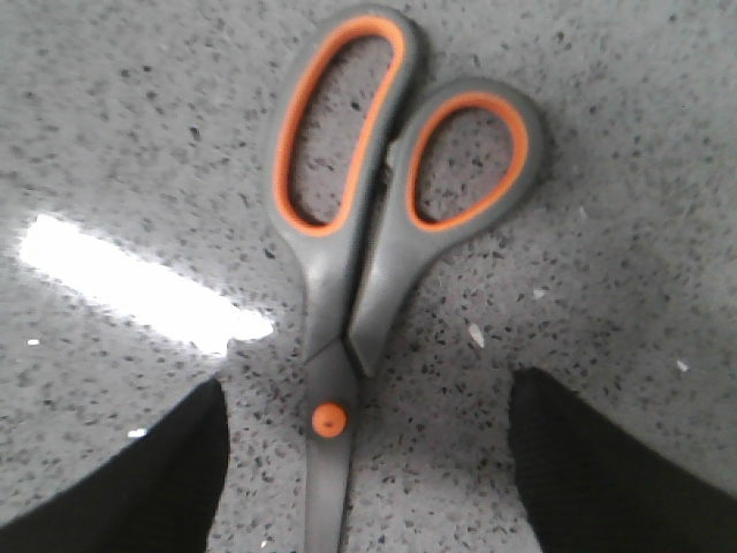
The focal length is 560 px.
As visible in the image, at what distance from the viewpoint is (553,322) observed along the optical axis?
17.4 centimetres

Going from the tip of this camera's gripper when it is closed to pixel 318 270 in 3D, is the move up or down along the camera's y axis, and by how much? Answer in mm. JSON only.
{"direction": "up", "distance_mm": 30}

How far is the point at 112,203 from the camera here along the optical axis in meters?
0.175

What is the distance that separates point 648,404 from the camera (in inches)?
6.86

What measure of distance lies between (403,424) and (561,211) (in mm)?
82

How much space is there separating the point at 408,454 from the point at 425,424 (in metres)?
0.011

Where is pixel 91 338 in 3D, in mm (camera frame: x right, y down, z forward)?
(-87, 23, 176)

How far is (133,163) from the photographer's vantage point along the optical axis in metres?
0.174

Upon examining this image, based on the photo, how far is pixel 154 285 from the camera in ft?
0.574

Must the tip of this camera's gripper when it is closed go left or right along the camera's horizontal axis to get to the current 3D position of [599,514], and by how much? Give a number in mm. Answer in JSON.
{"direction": "right", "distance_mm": 30}

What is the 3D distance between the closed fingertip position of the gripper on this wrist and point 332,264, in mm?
58

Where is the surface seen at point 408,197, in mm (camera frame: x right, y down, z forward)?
(10, -19, 163)

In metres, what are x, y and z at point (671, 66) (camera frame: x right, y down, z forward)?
(0.091, -0.060, 0.173)

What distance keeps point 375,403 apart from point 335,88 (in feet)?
0.321

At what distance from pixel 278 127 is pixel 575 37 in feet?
0.309

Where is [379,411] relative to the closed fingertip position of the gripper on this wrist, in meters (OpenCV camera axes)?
(0.001, 0.014, 0.058)

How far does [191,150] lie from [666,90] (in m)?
0.146

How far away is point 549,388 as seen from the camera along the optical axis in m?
0.103

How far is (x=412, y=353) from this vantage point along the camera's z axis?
0.175 m

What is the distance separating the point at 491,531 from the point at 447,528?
0.044 ft

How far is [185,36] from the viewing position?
0.174 m

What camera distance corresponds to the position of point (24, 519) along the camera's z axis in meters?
0.068
